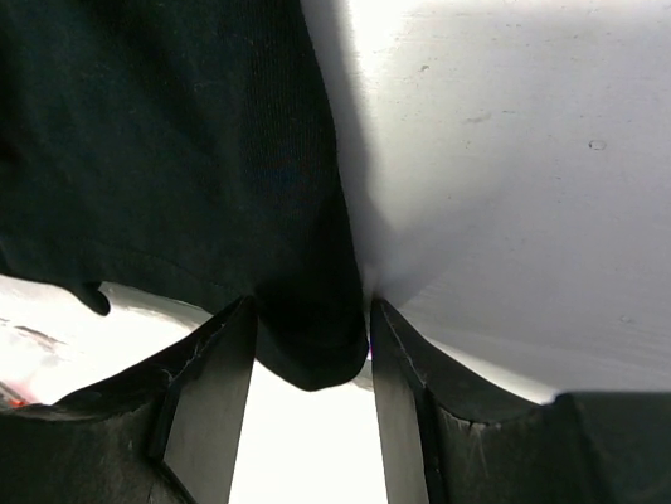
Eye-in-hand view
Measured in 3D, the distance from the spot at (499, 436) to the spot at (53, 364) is 21 inches.
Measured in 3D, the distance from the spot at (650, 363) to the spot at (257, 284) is 4 inches.
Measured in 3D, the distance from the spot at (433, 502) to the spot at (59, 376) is 21 inches.
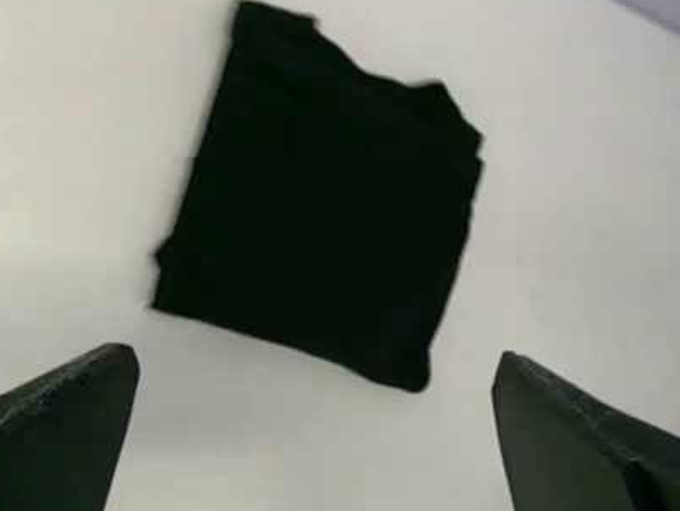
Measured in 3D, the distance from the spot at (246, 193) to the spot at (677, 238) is 21 inches.
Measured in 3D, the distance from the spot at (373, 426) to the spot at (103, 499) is 16 inches.
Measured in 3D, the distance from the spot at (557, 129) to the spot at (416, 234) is 9 inches.
